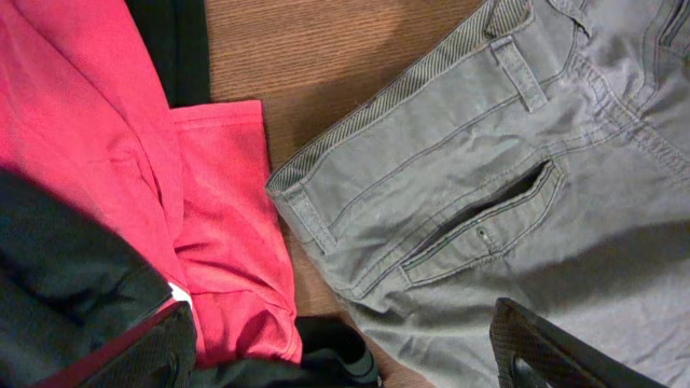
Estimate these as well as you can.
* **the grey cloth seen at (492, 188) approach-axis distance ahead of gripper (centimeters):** 14.5
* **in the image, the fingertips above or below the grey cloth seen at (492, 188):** below
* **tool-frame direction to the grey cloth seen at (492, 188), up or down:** down
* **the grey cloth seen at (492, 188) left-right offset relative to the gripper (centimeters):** right: 10.0
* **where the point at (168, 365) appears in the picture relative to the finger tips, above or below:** below
